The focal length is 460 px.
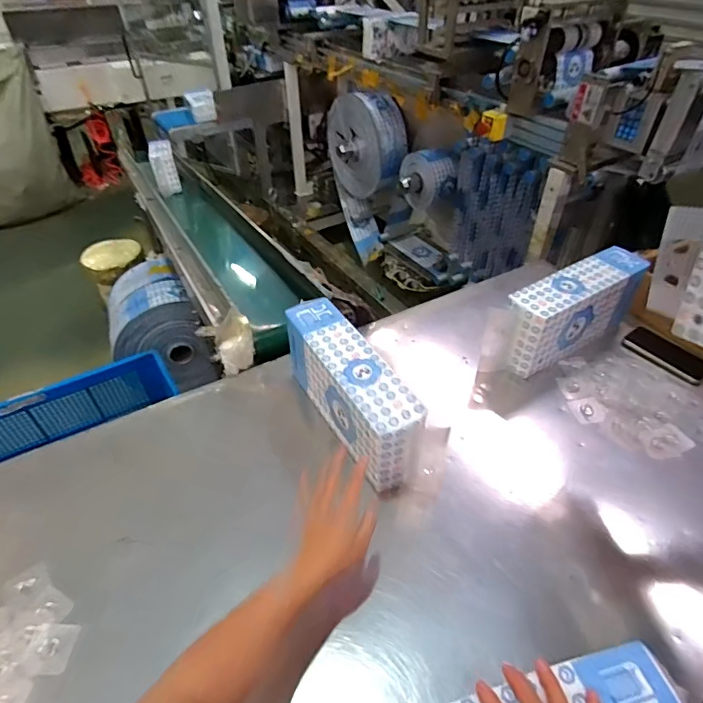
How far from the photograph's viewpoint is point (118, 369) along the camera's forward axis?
1458 mm

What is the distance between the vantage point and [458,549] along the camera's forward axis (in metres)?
0.699

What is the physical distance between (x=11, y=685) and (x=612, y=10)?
1990mm

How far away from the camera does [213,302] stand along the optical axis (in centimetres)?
112.3

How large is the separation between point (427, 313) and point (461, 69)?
1079mm

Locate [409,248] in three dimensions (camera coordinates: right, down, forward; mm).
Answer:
(308, -546, 2439)

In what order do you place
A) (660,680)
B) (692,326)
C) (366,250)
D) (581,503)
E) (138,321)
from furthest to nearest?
(366,250)
(138,321)
(581,503)
(692,326)
(660,680)

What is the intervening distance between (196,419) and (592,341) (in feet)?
2.810

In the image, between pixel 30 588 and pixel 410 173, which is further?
pixel 410 173

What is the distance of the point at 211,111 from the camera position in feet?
8.374

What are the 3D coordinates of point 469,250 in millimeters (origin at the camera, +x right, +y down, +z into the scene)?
(504, -429, 1960)

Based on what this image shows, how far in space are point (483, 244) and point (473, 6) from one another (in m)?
0.812

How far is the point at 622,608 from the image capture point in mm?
741

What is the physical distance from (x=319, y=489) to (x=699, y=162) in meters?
1.326

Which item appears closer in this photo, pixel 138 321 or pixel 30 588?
pixel 30 588

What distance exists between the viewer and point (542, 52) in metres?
1.281

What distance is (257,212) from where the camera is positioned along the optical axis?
2.517m

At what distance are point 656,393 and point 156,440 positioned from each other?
0.980 meters

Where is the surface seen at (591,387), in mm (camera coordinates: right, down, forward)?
(478, 72, 917)

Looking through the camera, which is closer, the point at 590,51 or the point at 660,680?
the point at 660,680

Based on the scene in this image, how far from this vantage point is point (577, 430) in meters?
0.859

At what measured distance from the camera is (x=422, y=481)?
2.547ft

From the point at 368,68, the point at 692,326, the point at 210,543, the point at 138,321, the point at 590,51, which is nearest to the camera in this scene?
the point at 692,326
